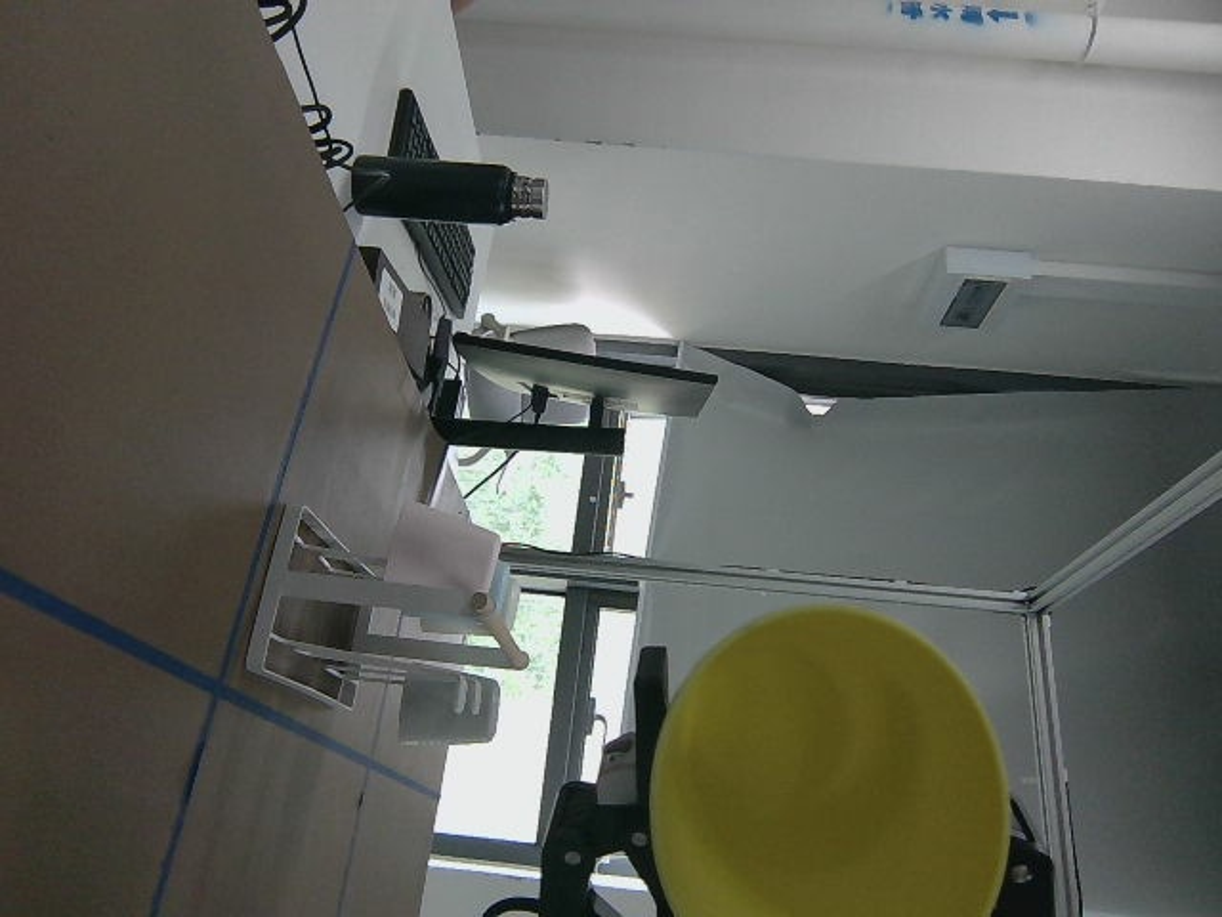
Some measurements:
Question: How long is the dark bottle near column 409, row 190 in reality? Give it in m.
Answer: Roughly 0.229 metres at its longest.

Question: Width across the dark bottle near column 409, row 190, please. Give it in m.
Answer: About 0.065 metres, judging by the image.

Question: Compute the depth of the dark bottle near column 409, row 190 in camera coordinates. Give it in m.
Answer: Estimated at 1.040 metres.

